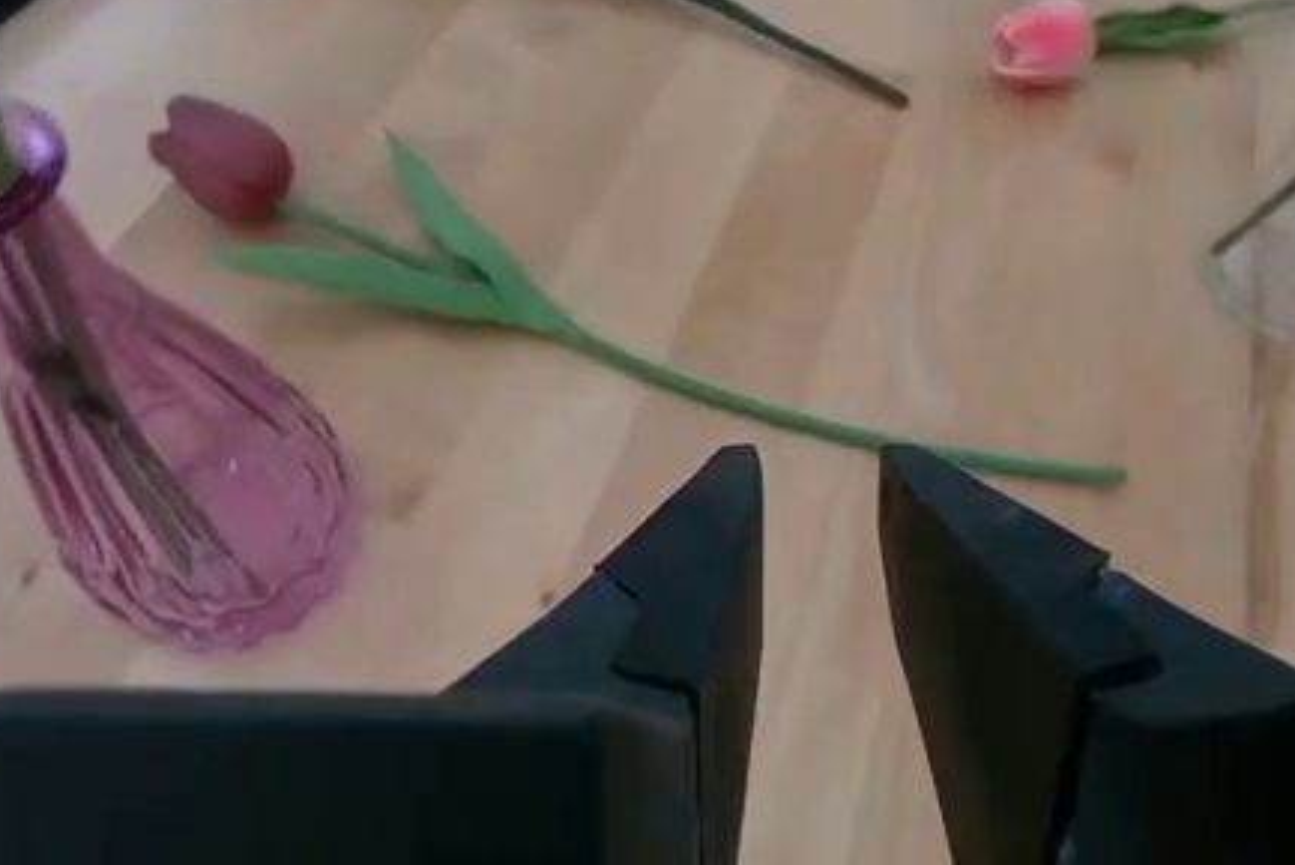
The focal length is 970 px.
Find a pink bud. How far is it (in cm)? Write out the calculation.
Location: (1042, 40)
Opposite edges: (994, 43), (1096, 43)
Apparent size = 1096 - 994 = 102 px
Real size ≈ 4.3 cm
Distance from the camera = focal length · real size / apparent size = 970 · 4.3 / 102 = 40.9 cm
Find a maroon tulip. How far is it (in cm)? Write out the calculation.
Location: (219, 160)
Opposite edges: (160, 130), (288, 194)
Apparent size = √((288 - 160)² + (194 - 130)²) = 143 px
Real size ≈ 4.6 cm
Distance from the camera = focal length · real size / apparent size = 970 · 4.6 / 143 = 31.2 cm
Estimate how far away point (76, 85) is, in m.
0.383
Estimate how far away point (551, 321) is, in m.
0.326
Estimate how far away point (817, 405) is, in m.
0.319
